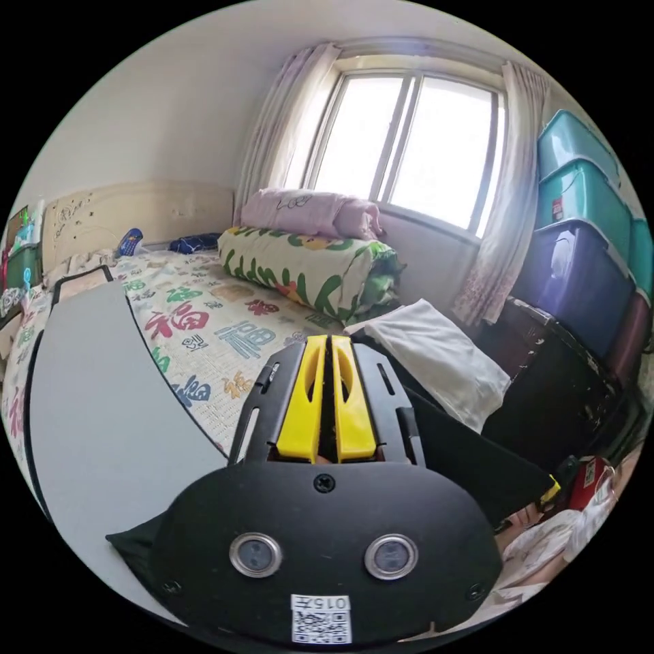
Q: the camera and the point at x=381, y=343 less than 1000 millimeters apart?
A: yes
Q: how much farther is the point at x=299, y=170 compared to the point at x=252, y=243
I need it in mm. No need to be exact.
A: 496 millimeters
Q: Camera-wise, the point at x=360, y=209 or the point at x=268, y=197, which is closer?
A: the point at x=360, y=209
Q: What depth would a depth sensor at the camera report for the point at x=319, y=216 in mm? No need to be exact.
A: 882 millimeters
